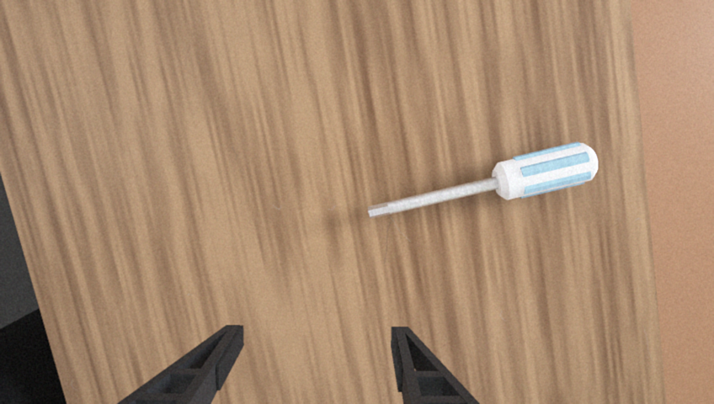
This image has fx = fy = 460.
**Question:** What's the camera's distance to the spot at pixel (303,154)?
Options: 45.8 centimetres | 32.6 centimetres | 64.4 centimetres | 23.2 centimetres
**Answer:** 23.2 centimetres

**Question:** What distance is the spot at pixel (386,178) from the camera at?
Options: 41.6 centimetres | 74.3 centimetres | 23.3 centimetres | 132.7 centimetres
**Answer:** 23.3 centimetres

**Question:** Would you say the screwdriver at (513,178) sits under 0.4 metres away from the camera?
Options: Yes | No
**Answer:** Yes

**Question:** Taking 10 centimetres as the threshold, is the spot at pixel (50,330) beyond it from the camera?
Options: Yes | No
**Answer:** Yes

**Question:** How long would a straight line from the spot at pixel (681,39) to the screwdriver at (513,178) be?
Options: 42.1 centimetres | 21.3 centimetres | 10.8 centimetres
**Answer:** 10.8 centimetres

